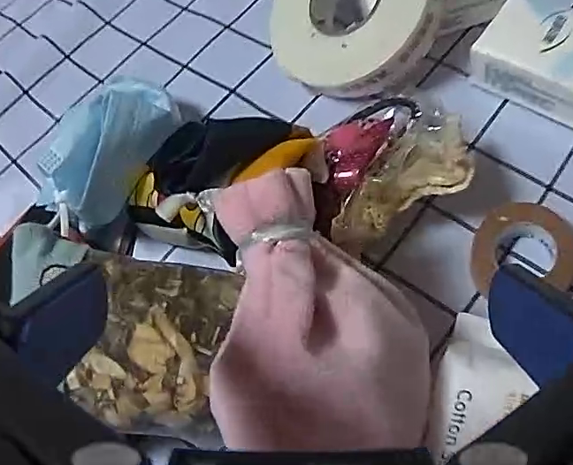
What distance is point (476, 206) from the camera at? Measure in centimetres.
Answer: 26.7 cm
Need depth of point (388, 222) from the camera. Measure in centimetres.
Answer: 25.2 cm
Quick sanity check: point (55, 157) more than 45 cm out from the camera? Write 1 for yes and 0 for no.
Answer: 0
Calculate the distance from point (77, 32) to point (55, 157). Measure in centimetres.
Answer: 14.2 cm
